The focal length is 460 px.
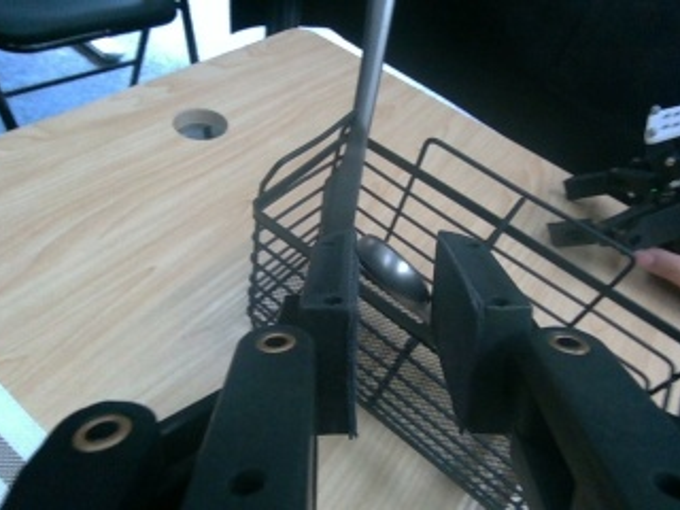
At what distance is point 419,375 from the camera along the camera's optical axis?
1.014 feet

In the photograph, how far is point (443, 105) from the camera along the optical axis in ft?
1.785

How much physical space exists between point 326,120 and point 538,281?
263 mm

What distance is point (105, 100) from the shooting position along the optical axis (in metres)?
0.437

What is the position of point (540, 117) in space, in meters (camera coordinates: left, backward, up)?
(-0.551, -1.244, 0.376)

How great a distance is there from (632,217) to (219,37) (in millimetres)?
1754

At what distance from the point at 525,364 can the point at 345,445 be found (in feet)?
0.738

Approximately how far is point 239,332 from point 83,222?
14.7 centimetres

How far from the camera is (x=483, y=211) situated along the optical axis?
0.232 m

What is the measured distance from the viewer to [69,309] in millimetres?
297

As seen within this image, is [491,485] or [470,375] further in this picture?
[491,485]

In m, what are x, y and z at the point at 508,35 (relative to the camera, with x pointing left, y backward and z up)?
(-0.443, -1.189, 0.576)

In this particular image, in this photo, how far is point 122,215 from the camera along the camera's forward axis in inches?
13.90

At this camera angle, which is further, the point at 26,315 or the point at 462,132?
the point at 462,132

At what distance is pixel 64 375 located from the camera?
27.1 cm

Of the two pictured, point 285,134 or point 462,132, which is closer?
point 285,134

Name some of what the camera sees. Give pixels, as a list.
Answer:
- spoon (392, 273)
- wire basket (404, 377)

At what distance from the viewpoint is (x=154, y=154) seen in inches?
15.88
